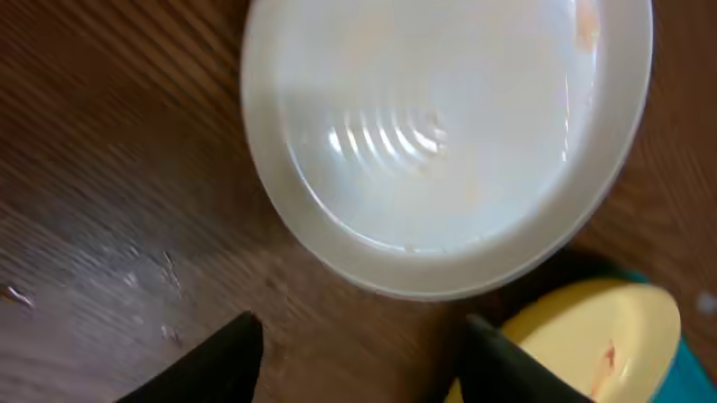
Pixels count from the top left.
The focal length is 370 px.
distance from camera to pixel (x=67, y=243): 5.8in
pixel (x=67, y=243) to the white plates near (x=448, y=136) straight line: 6.8in
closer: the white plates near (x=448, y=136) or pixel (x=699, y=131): the white plates near (x=448, y=136)
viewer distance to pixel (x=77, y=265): 6.0in
